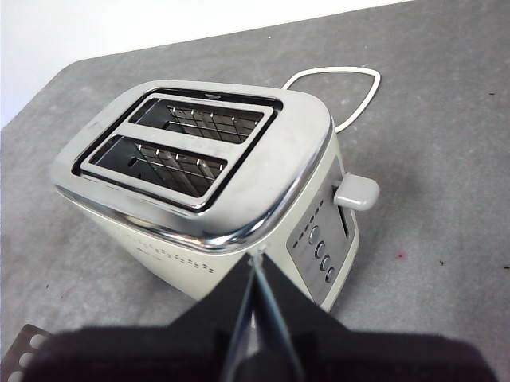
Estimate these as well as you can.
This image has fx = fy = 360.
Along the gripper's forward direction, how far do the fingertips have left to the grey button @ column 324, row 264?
13.3 centimeters along the approach axis.
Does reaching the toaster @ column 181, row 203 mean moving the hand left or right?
Left, no doubt.
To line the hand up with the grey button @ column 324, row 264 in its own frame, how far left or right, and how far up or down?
It's 5.2 centimeters right and 8.9 centimeters down.
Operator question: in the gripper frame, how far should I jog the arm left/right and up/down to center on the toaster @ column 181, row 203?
Shift 5.4 centimeters left and 2.4 centimeters down.
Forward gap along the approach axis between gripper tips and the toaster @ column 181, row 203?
The toaster @ column 181, row 203 is 10.8 centimeters ahead.
